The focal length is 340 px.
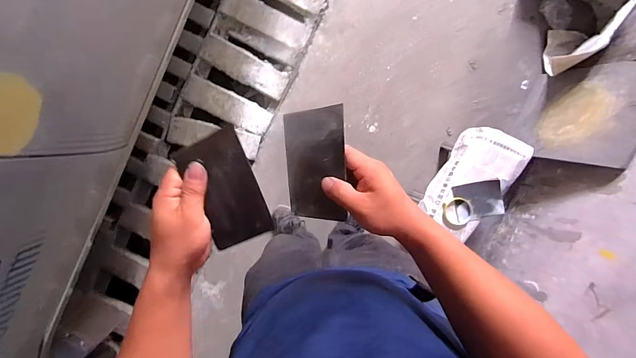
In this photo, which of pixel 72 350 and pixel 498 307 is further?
pixel 72 350

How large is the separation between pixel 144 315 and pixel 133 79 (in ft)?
2.006

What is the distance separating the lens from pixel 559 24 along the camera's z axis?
4.016 feet

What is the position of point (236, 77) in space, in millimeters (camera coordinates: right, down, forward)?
(-335, -418, 1361)

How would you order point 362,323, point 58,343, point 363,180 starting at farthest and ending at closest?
1. point 58,343
2. point 363,180
3. point 362,323

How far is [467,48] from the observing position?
4.153 ft

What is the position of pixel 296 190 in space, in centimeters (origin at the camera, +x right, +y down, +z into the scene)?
(-2.6, 1.4, 40.7)

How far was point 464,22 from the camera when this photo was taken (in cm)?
126.3

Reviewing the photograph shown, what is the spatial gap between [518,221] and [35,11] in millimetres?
1362

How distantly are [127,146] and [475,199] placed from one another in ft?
3.266

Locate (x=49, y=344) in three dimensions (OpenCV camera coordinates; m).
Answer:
(-0.760, 0.466, 0.968)

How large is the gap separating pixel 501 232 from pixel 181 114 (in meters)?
1.345

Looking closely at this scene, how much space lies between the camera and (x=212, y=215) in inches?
15.09

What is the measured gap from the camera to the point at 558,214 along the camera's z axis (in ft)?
3.267

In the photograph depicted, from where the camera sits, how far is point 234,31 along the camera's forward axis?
1.354m

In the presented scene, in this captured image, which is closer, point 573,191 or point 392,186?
point 392,186

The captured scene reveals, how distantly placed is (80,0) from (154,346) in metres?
0.583

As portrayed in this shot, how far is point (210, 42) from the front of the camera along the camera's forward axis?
4.405 ft

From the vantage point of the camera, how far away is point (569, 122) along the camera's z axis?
103.8cm

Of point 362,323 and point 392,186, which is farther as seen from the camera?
point 392,186

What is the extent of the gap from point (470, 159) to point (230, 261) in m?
0.960

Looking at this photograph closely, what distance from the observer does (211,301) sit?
1395 millimetres

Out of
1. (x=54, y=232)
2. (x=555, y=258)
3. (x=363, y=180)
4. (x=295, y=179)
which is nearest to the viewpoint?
(x=363, y=180)
